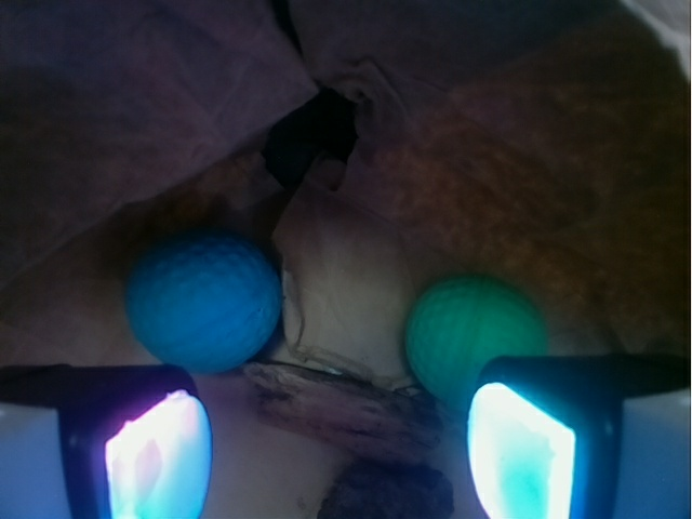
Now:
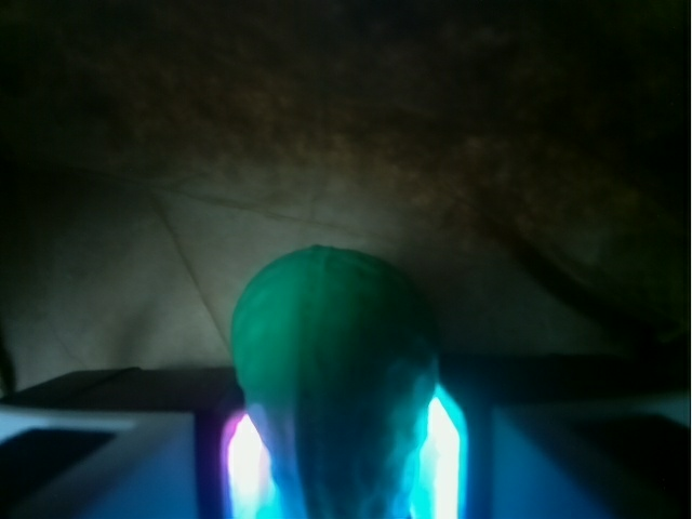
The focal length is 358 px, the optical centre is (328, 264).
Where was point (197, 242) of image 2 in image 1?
[423, 273]
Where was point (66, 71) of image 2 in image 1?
[403, 162]
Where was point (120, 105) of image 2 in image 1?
[419, 187]
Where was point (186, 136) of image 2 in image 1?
[443, 214]
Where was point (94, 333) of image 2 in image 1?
[354, 310]
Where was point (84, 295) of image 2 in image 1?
[352, 286]
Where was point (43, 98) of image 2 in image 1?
[378, 169]
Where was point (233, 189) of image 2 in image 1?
[454, 250]
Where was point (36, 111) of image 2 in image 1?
[368, 173]
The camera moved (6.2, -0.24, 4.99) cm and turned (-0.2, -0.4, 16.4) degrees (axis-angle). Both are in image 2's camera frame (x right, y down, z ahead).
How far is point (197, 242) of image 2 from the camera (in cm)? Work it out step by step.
In image 1: (423, 273)
Lens distortion: small
With the camera's turn undone = (423, 273) rotated by (0.2, 0.4, -16.4) degrees = (424, 244)
Shift in x = 424 - 197 = 227 px
Pixels from centre = 424 - 328 = 96 px
Depth = (focal length · move right - pixels from centre · move ahead) / shift = (358 · 6.2 - 96 · 4.99) / 227 = (2219.6 - 479.04) / 227 = 1740.56 / 227 = 7.7 cm
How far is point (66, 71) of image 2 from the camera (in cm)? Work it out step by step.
In image 1: (403, 162)
Lens distortion: too large to triangulate
Estimated depth ≈ 6.0 cm
